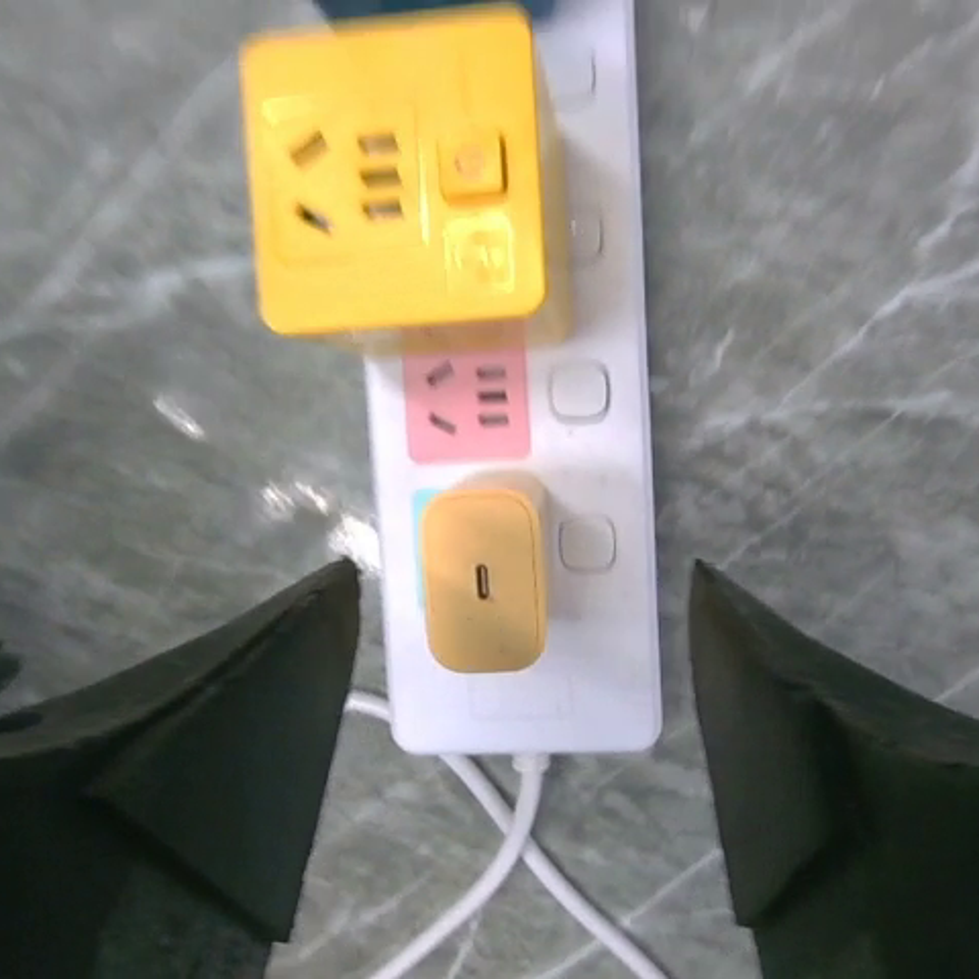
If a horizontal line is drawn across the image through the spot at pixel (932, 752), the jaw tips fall above it.
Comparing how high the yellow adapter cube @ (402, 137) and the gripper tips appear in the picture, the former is higher.
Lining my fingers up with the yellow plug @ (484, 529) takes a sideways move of 1 cm to the left.
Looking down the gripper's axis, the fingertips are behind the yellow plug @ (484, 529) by 3 cm.
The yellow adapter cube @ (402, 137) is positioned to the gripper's left.
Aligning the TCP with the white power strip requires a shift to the right.
